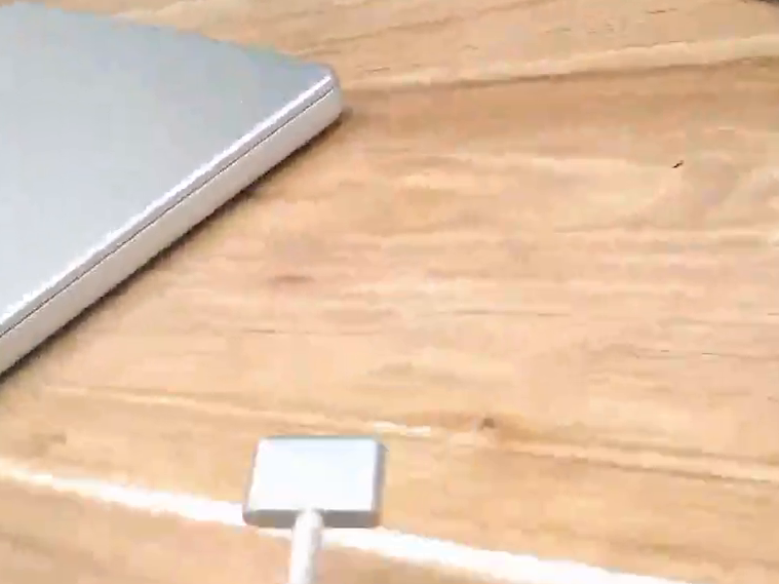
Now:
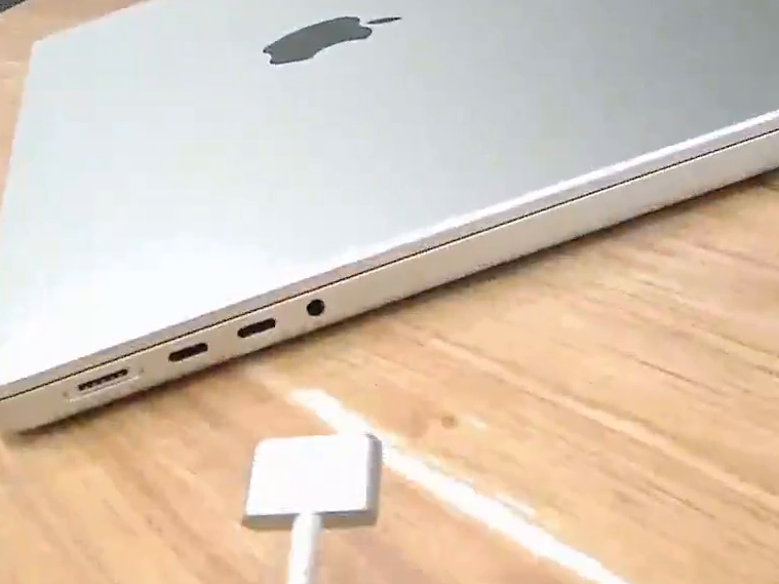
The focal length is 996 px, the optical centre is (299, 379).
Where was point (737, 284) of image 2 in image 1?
[234, 278]
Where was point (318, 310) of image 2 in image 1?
out of view
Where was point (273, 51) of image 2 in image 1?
out of view
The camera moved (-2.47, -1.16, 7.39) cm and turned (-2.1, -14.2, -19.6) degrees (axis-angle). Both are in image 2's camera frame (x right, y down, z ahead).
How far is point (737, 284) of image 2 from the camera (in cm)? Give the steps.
Match in image 1: (234, 278)
Lens distortion: small
With the camera's turn undone = (234, 278) rotated by (2.1, 14.2, 19.6) degrees = (524, 266)
Parallax in x = 524 − 737 = -213 px
Pixels from centre = 524 − 299 = 225 px
Depth = (focal length × move right − pixels from centre × move ahead) / parallax = (996 × (-2.47) − 225 × 7.39) / (-213) = (-2460.12 − 1662.75) / (-213) = -4122.87 / (-213) = 19.4 cm
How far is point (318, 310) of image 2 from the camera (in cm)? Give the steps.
Match in image 1: out of view, so can't triangulate
Estimated depth ≈ 21.0 cm
